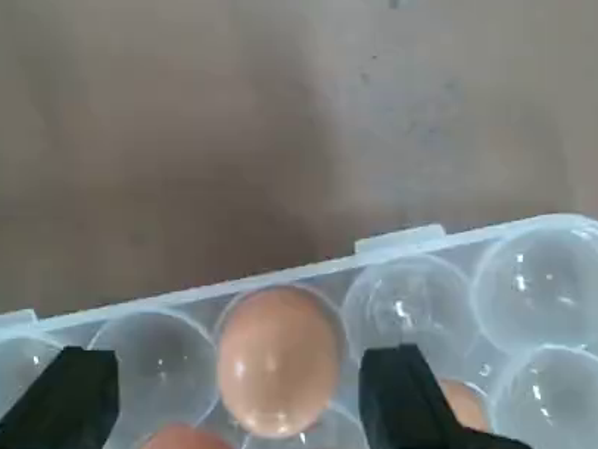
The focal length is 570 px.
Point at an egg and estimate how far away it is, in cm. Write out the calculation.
Position in the image: (280, 349)
Endpoints: (278, 287), (278, 436)
Apparent span = 436 - 287 = 149 px
Actual span ≈ 4.8 cm
Depth = focal length · actual span / apparent span = 570 · 4.8 / 149 = 18.4 cm
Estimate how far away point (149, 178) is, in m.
0.223
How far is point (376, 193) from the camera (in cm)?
22.3
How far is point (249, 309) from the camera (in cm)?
19.5
